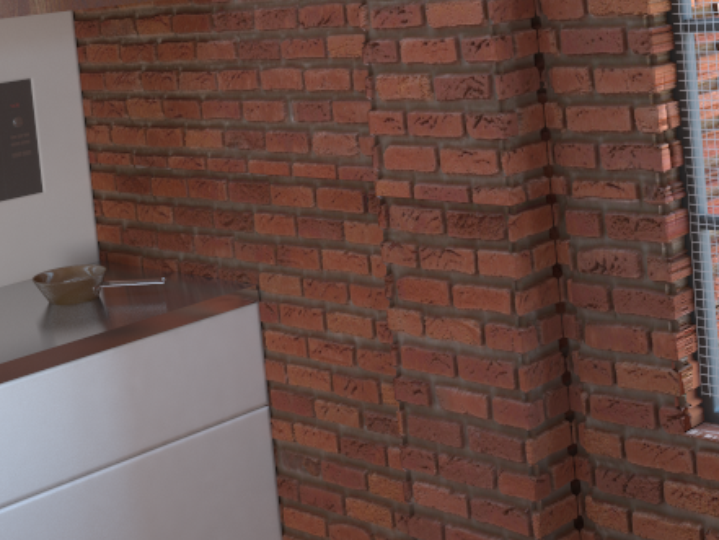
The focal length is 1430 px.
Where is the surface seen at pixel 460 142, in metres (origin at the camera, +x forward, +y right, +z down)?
(3.03, 0.21, -0.27)

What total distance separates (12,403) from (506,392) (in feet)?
3.67

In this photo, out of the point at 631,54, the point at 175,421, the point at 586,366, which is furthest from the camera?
the point at 175,421

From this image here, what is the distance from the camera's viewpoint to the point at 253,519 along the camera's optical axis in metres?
3.88

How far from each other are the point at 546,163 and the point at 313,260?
2.67 feet

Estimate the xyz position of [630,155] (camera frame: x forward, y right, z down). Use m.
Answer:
(2.88, 0.54, -0.23)

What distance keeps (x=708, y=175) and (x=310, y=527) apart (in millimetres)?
1504

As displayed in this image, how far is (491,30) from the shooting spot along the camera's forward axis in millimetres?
2888

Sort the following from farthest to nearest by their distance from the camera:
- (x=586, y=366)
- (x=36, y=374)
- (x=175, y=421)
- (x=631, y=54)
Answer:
(x=175, y=421) → (x=36, y=374) → (x=586, y=366) → (x=631, y=54)

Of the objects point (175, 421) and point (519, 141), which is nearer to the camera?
point (519, 141)

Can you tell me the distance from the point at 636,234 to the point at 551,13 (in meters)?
0.48

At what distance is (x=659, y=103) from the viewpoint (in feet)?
9.24

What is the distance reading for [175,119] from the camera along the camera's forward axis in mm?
3934

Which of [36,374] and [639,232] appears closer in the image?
[639,232]

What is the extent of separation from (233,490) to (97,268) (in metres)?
0.68

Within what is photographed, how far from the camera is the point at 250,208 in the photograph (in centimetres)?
379

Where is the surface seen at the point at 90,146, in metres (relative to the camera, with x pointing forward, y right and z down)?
(4.25, -0.80, -0.37)

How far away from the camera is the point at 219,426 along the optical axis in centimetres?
377

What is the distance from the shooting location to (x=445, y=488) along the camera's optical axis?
10.8ft

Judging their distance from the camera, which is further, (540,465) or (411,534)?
(411,534)

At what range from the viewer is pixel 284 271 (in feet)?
12.3

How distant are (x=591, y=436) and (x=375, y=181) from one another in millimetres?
711

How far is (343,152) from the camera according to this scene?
11.4ft
